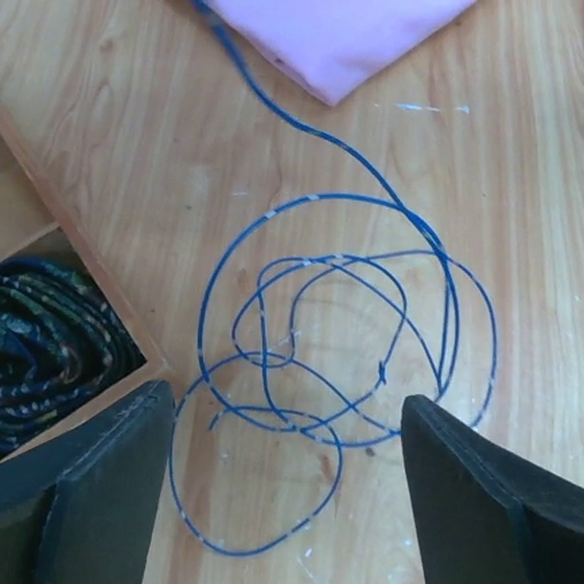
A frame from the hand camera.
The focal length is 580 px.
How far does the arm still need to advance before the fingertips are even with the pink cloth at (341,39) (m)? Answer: 0.253 meters
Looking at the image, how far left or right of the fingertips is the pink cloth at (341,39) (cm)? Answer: right: 2.5 centimeters
